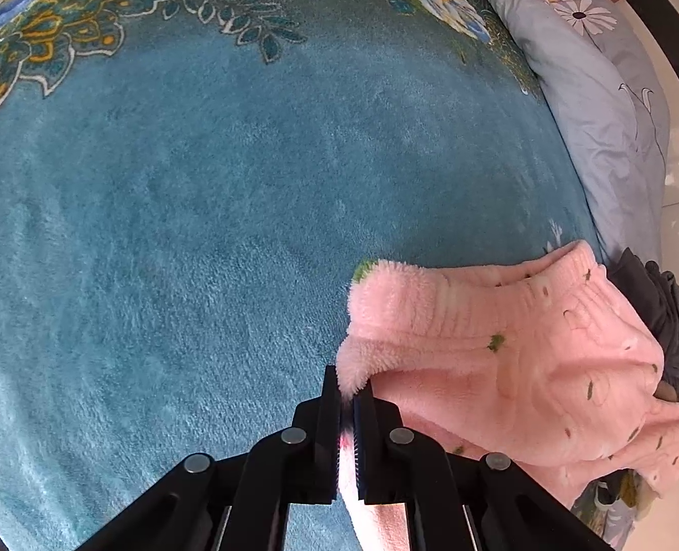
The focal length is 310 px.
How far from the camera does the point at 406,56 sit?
0.689 ft

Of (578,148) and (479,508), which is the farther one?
(578,148)

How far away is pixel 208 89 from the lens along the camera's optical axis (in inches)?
4.92

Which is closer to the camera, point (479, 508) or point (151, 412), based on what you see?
point (479, 508)

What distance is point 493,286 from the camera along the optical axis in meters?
0.178

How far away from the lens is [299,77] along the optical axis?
0.152m

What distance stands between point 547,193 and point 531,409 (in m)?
0.247

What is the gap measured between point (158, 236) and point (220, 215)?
0.090 feet

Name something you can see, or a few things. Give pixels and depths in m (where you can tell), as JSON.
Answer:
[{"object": "pink fleece garment", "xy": [504, 341], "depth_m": 0.176}, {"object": "teal floral blanket", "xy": [184, 219], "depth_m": 0.113}, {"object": "pale blue quilt", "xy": [589, 88]}]

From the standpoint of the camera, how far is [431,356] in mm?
142

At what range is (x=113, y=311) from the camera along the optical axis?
0.309 feet

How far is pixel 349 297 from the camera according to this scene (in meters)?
0.143

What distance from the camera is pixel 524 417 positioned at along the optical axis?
173 mm

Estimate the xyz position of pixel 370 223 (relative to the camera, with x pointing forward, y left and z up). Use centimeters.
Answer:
(15.8, -1.6, 2.7)

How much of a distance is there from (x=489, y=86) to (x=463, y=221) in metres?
0.215

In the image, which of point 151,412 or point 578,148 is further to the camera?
point 578,148

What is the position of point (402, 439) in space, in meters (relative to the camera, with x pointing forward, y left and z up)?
(0.073, -0.017, -0.043)

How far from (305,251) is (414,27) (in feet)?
0.902
